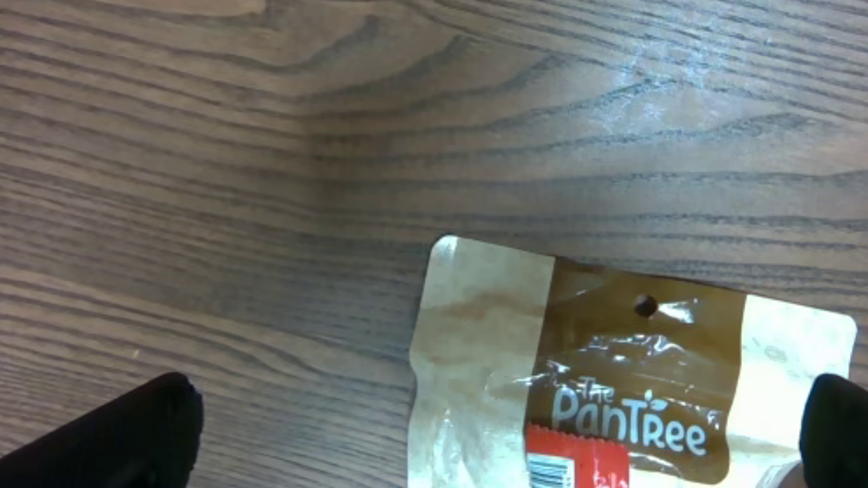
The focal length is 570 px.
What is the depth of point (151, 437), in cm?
8.2
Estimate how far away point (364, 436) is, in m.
0.22
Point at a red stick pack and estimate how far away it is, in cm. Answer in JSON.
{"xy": [578, 466], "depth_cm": 18.2}
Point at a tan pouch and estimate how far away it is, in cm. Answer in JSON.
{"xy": [663, 364], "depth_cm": 19.4}
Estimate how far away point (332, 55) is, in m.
0.19
